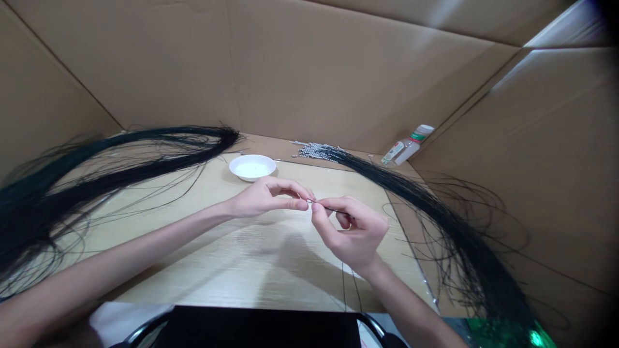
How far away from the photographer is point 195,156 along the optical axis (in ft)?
1.466

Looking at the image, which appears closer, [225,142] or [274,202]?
[274,202]

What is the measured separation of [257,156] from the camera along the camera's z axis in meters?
0.417

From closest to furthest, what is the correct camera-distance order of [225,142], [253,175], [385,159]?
[253,175] → [225,142] → [385,159]

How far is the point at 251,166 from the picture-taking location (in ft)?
1.315

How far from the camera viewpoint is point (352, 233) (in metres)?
0.164

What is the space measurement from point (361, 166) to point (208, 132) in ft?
1.897

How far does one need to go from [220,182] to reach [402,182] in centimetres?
56.8

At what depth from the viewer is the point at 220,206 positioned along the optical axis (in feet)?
0.685

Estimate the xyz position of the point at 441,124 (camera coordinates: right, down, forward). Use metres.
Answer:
(0.473, -0.222, 0.519)

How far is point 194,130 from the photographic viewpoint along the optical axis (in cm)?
53.6

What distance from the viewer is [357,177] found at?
0.510 meters

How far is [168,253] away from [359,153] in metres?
0.671

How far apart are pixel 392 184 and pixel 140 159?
73.9cm

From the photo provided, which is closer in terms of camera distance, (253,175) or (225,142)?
(253,175)

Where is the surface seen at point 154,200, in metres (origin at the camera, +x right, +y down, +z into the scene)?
(-0.324, 0.078, 0.329)

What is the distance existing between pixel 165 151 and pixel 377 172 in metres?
0.680

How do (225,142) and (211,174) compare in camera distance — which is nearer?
(211,174)

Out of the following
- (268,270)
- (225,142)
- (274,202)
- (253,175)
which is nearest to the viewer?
(274,202)

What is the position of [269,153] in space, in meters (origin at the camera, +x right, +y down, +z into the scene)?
(-0.116, -0.091, 0.529)

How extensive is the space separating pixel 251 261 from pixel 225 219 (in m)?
0.134

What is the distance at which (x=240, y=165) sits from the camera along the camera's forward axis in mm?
393

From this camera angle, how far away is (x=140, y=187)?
1.147 ft
